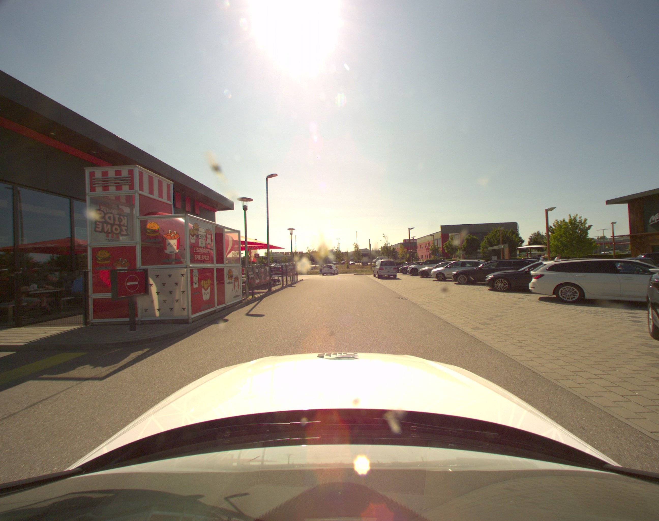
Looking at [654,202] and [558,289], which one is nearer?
[558,289]

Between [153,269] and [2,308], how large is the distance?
448cm

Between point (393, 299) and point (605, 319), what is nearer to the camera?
point (605, 319)

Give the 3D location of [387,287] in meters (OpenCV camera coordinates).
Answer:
(3.15, 1.69, 14.59)

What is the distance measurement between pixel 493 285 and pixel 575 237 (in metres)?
16.2

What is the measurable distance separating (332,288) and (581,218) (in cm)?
2351

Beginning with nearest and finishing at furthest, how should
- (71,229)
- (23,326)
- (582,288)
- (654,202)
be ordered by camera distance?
(23,326) → (582,288) → (71,229) → (654,202)

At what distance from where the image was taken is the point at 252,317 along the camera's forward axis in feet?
21.9

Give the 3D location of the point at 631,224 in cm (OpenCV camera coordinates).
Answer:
(4196, -483, 3482)

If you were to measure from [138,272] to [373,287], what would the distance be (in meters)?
11.3

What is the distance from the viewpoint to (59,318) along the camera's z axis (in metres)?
6.79

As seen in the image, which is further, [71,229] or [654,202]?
[654,202]

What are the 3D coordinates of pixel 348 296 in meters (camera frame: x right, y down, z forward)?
(0.63, 1.62, 10.75)

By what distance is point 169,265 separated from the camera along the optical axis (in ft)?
22.9

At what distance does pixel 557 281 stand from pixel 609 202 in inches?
1712

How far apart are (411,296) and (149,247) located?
9.45 metres

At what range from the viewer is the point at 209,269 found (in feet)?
22.3

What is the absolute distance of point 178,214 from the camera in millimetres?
5777

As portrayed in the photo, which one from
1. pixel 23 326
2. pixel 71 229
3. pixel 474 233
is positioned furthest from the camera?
pixel 474 233

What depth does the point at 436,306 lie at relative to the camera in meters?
8.31

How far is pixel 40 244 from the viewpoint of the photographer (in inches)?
472

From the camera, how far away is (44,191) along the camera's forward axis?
28.3ft

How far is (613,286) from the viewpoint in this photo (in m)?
7.51
